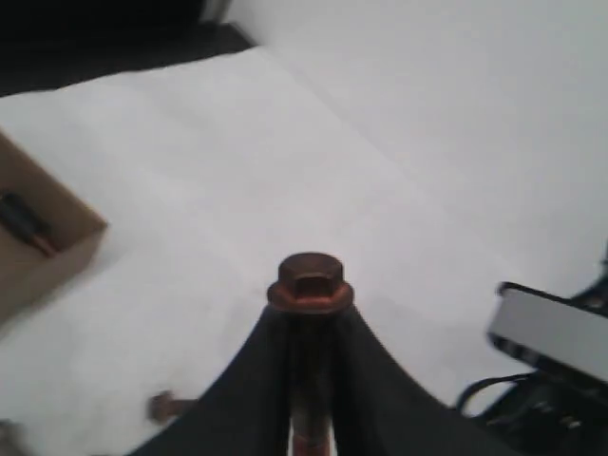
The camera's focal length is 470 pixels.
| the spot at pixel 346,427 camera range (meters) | 0.090 |
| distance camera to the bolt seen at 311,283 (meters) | 0.100 |
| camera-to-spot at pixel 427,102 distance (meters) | 0.597 |
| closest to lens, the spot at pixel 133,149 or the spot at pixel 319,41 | spot at pixel 133,149 |
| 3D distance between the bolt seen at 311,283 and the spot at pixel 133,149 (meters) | 0.398 |
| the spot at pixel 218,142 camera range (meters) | 0.528 |
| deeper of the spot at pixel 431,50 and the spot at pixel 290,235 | spot at pixel 431,50 |
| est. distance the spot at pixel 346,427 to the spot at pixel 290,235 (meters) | 0.394 |
